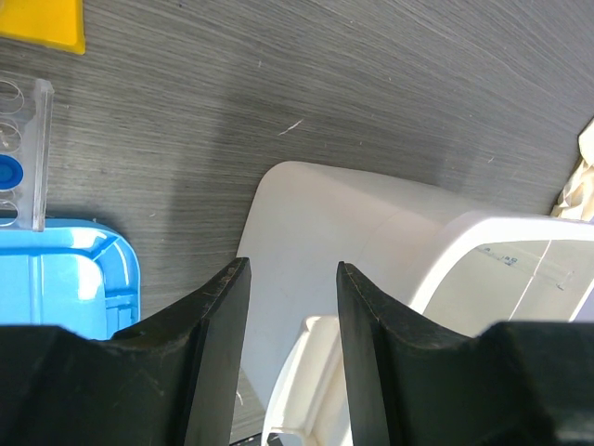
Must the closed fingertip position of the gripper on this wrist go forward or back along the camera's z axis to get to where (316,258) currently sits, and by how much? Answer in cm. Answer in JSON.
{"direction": "forward", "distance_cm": 7.5}

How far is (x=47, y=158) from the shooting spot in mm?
199

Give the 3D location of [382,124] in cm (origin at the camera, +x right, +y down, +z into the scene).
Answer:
(8.3, -9.8, 35.3)

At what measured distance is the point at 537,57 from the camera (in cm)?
46.0

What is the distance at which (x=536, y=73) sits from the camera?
0.476 m

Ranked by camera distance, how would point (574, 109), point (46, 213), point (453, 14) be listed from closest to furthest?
point (46, 213) < point (453, 14) < point (574, 109)

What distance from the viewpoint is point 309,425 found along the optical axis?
209 millimetres

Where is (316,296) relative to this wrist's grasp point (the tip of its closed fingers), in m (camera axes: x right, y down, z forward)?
(0.014, 0.026, 0.068)

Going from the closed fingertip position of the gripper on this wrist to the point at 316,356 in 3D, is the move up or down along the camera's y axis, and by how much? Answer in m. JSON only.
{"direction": "down", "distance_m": 0.053}

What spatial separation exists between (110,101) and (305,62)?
0.143 metres

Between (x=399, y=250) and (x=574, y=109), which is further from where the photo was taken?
(x=574, y=109)

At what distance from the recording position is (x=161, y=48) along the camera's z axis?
8.68 inches

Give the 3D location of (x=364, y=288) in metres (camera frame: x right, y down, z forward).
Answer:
(0.020, 0.019, 0.107)

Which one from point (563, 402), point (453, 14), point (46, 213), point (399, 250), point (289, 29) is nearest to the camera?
point (563, 402)

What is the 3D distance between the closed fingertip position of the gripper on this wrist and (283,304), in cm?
10.2

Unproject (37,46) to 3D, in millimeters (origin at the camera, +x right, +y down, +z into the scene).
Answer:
(-135, -93, 188)

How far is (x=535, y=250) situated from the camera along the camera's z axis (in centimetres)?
38.5

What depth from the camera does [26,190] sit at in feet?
0.603

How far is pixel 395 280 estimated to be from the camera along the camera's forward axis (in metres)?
0.171

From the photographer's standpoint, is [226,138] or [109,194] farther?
[226,138]

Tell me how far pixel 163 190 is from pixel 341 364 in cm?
16.7

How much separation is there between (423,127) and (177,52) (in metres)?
0.268

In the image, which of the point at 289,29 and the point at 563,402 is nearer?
the point at 563,402

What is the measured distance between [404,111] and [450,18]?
9.5 cm

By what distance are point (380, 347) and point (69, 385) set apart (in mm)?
54

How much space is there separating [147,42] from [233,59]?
57mm

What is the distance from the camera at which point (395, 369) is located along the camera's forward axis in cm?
6.1
